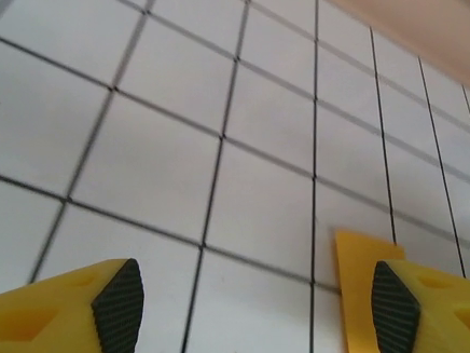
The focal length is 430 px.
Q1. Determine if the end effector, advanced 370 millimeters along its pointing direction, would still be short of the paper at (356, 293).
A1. No

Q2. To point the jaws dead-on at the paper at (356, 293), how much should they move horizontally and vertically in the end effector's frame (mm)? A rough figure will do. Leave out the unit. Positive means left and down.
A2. (-86, +216)

